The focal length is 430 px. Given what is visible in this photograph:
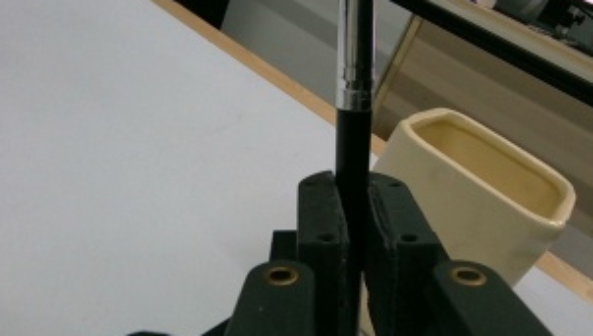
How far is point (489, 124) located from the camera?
1325mm

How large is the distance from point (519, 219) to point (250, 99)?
1.012ft

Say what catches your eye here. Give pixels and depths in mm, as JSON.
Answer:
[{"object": "pen", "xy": [354, 65], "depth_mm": 78}, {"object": "cup", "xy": [476, 191], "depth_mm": 167}]

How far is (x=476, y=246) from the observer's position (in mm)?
172

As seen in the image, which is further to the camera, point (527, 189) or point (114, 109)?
point (114, 109)

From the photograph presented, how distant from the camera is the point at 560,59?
1.150m

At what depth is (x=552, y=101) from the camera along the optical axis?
3.923ft

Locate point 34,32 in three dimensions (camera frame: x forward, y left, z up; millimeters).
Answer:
(382, 227, 118)

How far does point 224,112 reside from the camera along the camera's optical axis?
38.4cm

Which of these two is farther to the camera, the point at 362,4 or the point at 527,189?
the point at 527,189

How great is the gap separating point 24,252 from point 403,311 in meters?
0.193

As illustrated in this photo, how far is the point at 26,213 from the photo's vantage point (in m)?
0.217

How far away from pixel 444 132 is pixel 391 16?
4.251 feet

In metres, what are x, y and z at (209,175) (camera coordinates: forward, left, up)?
(0.298, 0.060, -0.006)

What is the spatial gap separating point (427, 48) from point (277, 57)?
0.615 metres

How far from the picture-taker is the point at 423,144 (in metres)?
0.178

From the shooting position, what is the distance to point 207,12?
1599mm

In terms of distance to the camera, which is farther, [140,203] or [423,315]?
[140,203]
